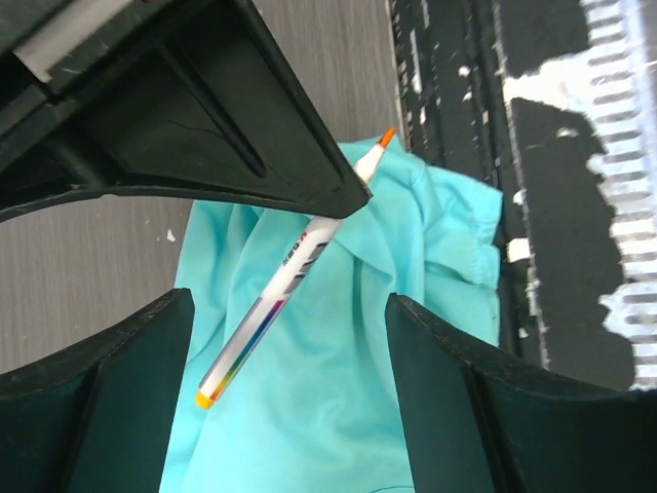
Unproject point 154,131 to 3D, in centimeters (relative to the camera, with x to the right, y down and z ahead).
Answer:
(-4.7, -3.1, 11.7)

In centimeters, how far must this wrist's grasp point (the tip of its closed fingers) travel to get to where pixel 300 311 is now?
12.6

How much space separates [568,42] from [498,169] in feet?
0.259

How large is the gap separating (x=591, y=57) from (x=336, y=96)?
15.0cm

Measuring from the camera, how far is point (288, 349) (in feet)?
0.865

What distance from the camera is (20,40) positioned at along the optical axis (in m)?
0.084

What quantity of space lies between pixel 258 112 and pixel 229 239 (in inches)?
7.63

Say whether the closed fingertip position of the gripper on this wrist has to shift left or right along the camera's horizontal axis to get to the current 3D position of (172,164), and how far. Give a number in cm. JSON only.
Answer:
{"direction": "left", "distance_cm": 3.0}

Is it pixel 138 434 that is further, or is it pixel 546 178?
pixel 546 178

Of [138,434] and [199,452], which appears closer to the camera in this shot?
[138,434]

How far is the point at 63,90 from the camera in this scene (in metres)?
0.093

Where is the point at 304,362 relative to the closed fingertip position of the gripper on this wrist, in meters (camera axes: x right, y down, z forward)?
(0.000, 0.049, 0.110)

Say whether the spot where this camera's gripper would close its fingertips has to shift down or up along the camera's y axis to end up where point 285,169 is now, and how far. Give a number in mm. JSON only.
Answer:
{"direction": "up", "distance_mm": 42}

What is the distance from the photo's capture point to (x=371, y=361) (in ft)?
0.855

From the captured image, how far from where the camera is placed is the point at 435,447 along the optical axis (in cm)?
9.7

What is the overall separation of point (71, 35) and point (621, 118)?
0.269 metres

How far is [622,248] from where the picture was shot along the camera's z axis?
249 mm

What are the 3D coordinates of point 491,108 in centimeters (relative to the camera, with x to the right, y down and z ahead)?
(9.7, -8.3, 27.5)

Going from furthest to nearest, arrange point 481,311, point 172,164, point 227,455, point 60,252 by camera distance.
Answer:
1. point 60,252
2. point 227,455
3. point 481,311
4. point 172,164

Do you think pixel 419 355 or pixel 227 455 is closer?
pixel 419 355

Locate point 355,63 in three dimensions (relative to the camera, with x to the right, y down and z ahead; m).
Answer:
(0.018, -0.125, 0.305)

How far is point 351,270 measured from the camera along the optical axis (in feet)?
0.878

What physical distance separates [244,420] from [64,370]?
8.83 inches

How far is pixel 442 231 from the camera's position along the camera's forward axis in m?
0.268

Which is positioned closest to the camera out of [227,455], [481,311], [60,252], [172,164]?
[172,164]

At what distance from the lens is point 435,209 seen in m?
0.264

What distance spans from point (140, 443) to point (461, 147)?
246 millimetres
